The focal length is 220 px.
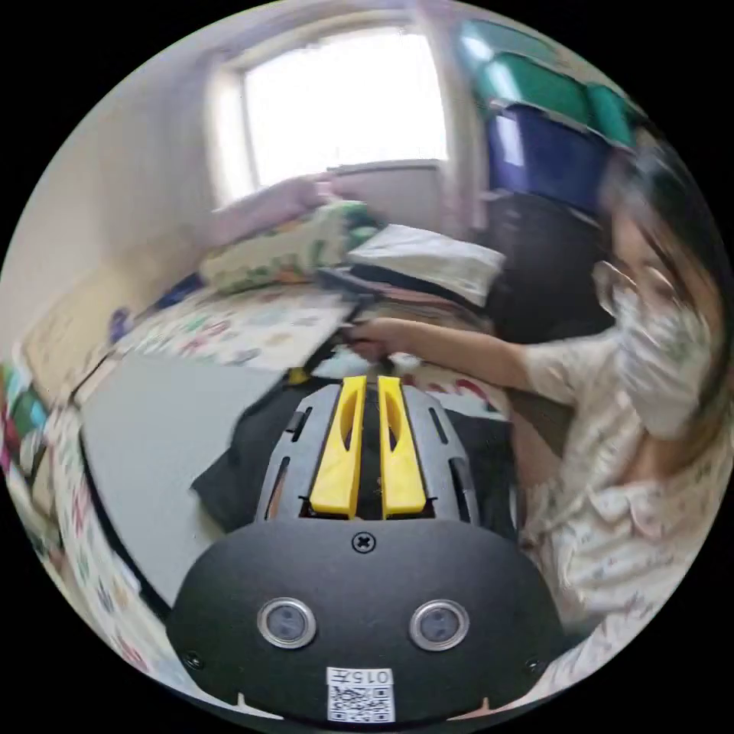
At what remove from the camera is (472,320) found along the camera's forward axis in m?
0.57
